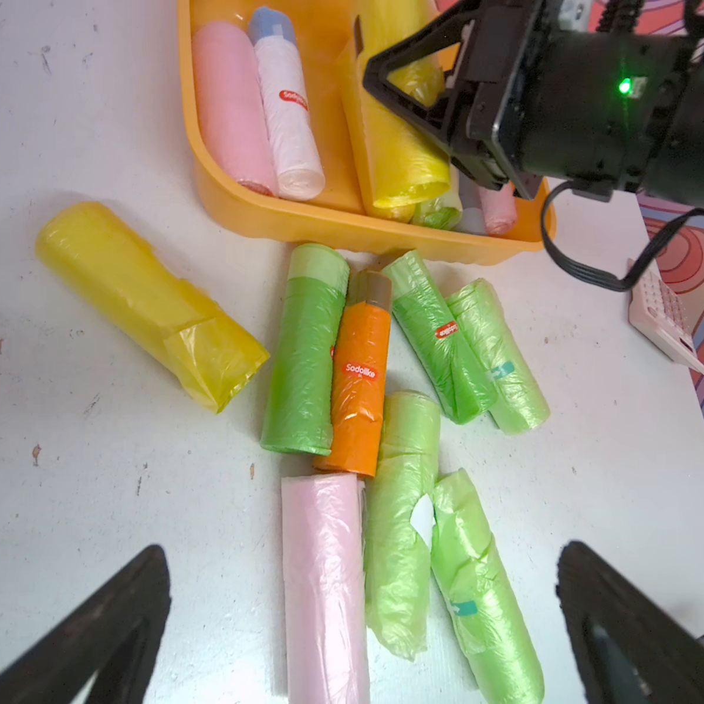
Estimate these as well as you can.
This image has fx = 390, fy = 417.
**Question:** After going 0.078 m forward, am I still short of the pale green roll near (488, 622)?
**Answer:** yep

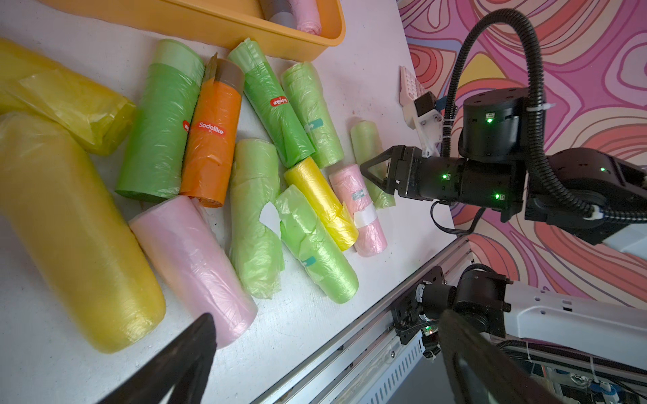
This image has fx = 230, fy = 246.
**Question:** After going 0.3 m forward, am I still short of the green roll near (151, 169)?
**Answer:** nope

